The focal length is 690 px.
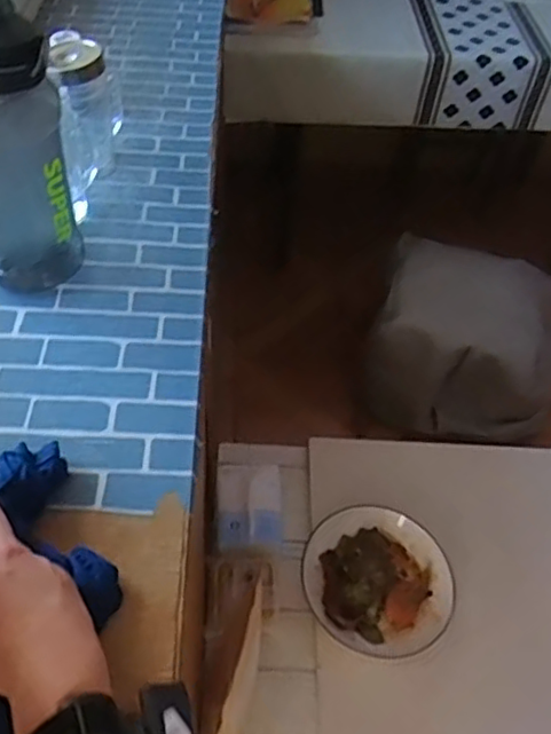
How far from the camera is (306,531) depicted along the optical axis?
3.448 ft

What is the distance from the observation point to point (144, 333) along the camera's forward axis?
0.706m

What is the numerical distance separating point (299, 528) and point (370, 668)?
7.91 inches

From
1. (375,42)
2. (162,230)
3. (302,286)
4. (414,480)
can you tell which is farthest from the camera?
(302,286)

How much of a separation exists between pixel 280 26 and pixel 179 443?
1.177m

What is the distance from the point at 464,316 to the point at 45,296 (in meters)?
1.099

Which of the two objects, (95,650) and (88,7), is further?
(88,7)

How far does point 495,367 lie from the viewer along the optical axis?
1.554 metres

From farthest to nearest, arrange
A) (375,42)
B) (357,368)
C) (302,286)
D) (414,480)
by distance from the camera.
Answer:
(302,286)
(357,368)
(375,42)
(414,480)

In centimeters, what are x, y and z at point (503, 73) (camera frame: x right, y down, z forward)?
(48.2, -62.0, 143.5)

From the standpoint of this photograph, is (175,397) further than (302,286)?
No

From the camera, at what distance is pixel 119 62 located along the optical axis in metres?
1.020

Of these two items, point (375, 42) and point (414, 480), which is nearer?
point (414, 480)

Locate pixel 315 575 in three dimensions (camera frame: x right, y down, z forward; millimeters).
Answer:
(54, 281, 983)

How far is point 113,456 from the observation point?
2.017 feet

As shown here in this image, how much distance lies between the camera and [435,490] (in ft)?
3.518

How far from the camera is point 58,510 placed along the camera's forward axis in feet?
1.891

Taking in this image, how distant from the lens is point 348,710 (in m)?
0.927

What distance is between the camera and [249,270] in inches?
81.85

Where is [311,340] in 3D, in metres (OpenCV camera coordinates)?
(0.104, -0.080, 2.059)

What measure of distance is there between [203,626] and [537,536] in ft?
1.672

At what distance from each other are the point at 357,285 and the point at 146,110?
1085mm

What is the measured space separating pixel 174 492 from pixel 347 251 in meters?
1.399
